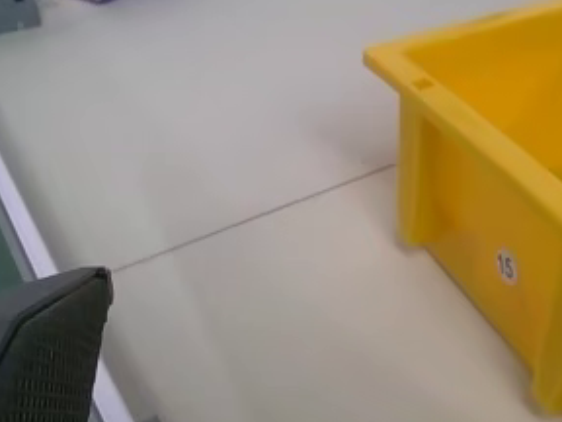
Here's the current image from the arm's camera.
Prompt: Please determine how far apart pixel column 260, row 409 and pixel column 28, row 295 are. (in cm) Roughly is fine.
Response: 18 cm

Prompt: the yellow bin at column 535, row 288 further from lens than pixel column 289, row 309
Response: no

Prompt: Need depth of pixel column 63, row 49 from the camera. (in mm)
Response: 477 mm

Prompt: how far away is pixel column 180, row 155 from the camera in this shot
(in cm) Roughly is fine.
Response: 38 cm

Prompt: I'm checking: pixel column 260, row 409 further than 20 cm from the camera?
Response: yes

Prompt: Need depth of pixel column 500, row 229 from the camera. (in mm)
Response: 245 mm

